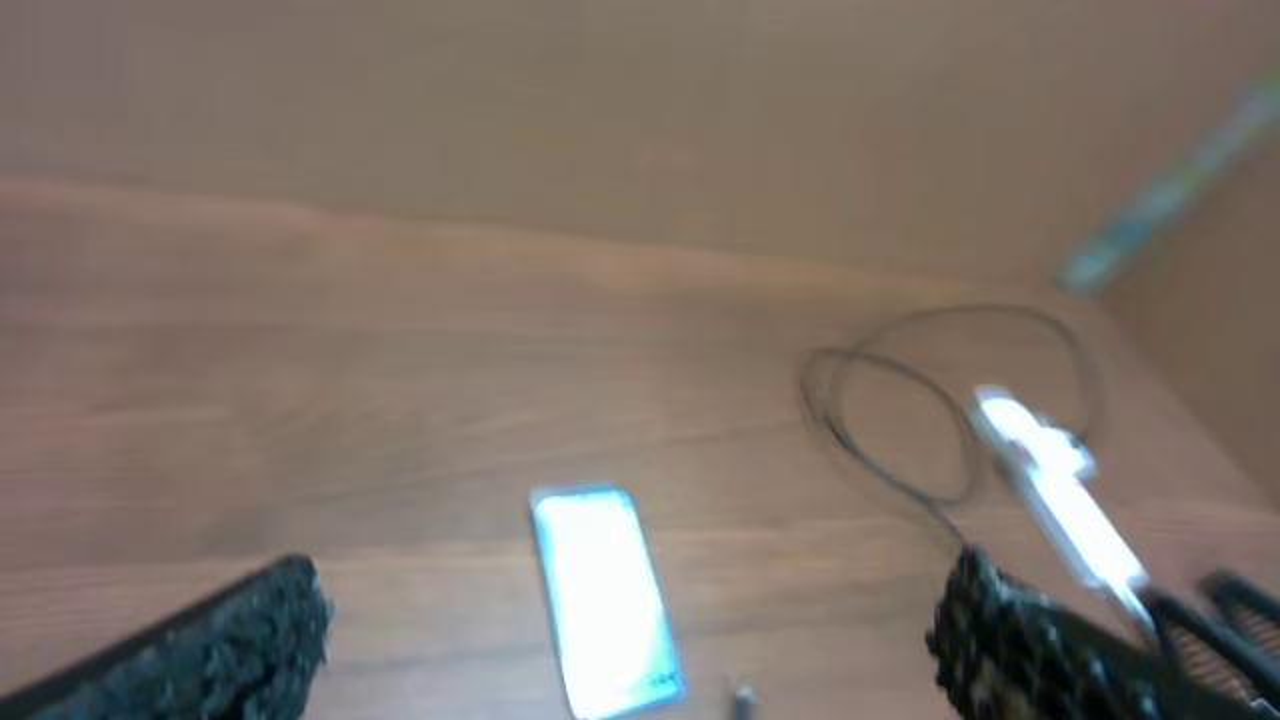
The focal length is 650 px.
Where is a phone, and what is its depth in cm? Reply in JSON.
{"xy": [621, 661], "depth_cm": 44.1}
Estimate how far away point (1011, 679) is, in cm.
8.0
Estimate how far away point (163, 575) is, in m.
0.389
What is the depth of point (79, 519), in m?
0.393
